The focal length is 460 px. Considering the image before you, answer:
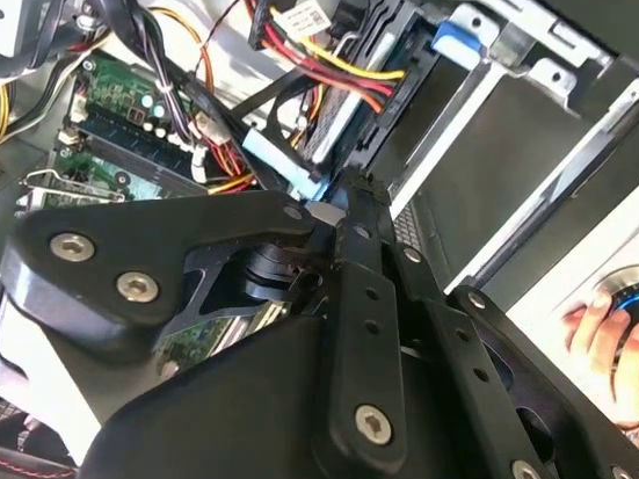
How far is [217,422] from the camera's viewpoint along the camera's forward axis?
0.200 ft

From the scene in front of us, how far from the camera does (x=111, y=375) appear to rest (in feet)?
0.22

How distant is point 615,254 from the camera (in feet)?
1.28

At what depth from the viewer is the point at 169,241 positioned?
0.273 ft

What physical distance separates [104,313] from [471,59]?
5.46 inches

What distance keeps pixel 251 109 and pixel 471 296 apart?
0.21 metres

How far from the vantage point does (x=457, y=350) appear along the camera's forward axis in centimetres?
8.7

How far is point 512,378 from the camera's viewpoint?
103mm

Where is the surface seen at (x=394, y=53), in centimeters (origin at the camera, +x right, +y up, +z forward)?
(2.8, 7.0, 17.0)

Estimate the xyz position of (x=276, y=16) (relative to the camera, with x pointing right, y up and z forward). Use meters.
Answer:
(-0.016, 0.084, 0.171)

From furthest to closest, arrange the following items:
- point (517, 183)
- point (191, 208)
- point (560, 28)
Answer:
1. point (517, 183)
2. point (560, 28)
3. point (191, 208)

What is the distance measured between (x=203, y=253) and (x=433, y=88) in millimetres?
117

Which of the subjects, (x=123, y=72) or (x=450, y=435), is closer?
(x=450, y=435)

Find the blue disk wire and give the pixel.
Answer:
(283, 164)

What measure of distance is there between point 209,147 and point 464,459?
0.781 ft

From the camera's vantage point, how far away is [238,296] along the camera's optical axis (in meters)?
0.11

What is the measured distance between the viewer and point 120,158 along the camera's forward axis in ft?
1.04

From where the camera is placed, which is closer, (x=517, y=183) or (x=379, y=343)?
(x=379, y=343)
